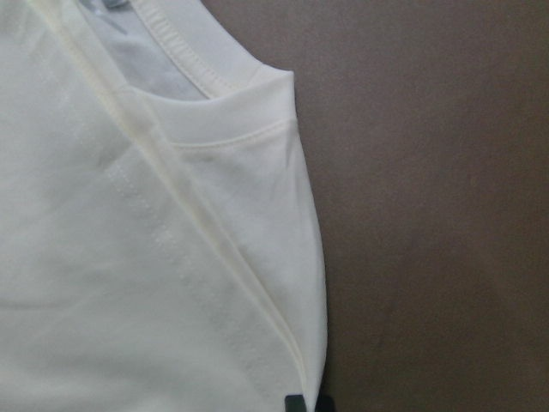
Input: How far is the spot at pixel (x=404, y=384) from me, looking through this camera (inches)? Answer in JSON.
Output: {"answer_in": 6.1}
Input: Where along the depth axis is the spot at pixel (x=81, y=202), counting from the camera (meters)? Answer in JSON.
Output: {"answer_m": 0.181}
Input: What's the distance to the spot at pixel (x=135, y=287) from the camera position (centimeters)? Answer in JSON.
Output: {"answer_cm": 17.3}
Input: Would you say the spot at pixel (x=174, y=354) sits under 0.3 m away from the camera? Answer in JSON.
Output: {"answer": true}
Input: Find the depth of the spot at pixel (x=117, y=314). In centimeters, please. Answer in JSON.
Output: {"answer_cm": 17.2}
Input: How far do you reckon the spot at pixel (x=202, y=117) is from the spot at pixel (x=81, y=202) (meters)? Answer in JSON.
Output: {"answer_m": 0.068}
